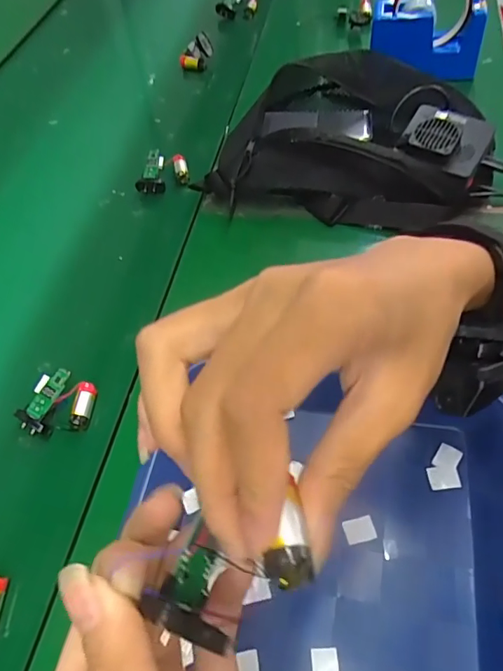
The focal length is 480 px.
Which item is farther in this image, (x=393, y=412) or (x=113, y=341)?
(x=113, y=341)

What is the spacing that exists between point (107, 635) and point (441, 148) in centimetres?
45.5

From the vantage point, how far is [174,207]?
0.546 metres

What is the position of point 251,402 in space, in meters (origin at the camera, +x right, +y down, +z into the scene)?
(0.000, 0.018, 0.132)

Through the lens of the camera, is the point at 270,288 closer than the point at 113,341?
Yes

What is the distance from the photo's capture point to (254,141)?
1.600 ft

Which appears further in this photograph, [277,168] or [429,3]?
[429,3]

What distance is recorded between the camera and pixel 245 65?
770 mm

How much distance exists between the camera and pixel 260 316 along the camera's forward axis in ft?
0.501

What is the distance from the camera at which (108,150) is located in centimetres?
78.7

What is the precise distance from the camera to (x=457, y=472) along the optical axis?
33.4 centimetres

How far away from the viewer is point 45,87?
0.794 meters

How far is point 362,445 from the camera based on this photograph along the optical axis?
0.538 feet

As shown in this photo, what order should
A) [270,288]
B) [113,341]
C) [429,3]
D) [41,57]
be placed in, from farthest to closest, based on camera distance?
[41,57]
[429,3]
[113,341]
[270,288]

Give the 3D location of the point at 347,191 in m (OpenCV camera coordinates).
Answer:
(0.096, -0.145, 0.487)

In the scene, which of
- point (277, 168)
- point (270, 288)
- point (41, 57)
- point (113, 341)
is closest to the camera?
point (270, 288)

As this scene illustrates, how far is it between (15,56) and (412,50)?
2.007ft

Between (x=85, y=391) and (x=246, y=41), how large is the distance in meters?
0.639

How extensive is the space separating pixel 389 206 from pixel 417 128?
74 millimetres

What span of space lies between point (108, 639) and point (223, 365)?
0.081 metres

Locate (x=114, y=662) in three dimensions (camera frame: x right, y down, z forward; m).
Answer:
(-0.036, 0.087, 0.128)

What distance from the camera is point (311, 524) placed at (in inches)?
6.14
